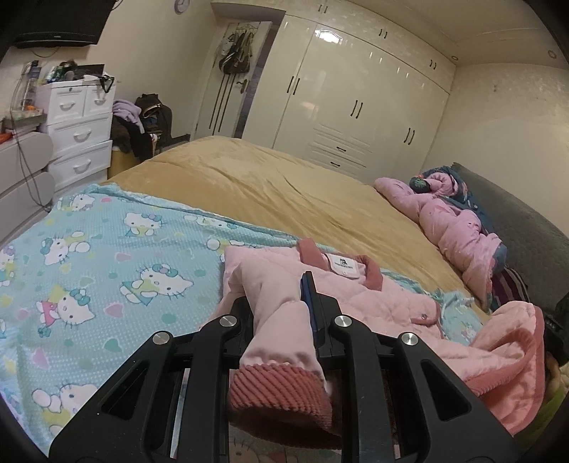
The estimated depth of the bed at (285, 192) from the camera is 90.1 centimetres.
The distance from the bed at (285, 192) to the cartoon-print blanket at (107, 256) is 70.7 centimetres.
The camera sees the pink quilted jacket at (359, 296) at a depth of 37.7 centimetres.
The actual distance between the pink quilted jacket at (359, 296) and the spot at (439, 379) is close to 35.5 centimetres.
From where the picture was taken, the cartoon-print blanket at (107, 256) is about 31.3 centimetres away.
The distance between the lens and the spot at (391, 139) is 236.6 centimetres.
